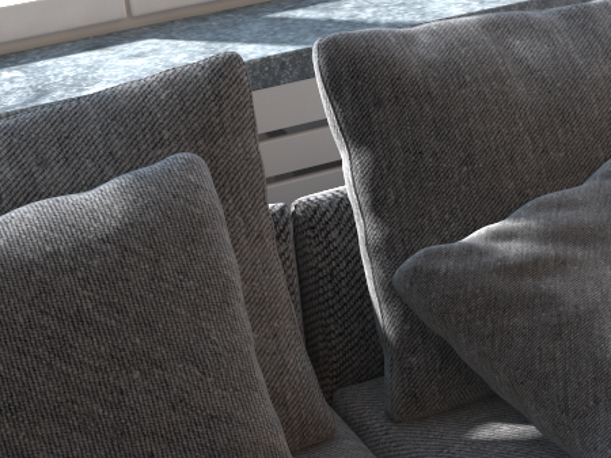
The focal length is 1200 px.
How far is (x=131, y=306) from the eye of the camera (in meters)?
1.27

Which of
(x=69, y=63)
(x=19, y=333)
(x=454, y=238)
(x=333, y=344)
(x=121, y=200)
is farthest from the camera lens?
(x=69, y=63)

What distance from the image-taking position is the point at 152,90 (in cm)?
147

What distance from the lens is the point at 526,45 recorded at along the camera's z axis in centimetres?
162

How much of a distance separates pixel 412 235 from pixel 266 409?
33 cm

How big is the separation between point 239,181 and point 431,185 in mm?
245

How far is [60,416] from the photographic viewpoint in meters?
1.23

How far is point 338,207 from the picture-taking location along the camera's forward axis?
163cm

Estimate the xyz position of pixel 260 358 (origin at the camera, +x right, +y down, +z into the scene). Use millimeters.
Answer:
(-55, 157, 1453)

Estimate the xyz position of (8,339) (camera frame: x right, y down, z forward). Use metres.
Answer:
(-0.31, 0.11, 1.23)

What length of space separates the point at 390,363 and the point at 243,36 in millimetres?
609

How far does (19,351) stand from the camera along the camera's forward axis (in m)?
1.23

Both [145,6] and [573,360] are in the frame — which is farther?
[145,6]

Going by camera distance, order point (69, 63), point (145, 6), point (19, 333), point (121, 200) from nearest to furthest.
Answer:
point (19, 333)
point (121, 200)
point (69, 63)
point (145, 6)

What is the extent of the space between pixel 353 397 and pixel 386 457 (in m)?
0.13

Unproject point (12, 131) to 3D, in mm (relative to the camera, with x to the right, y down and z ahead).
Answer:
(-343, -114, 1419)

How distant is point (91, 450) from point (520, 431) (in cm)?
56

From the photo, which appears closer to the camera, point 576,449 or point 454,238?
point 576,449

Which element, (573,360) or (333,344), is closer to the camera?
(573,360)

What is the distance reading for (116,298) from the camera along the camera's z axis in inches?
50.0

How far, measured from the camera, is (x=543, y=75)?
1.60 metres

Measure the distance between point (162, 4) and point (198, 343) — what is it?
87 cm

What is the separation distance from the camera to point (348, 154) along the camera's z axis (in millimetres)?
1554
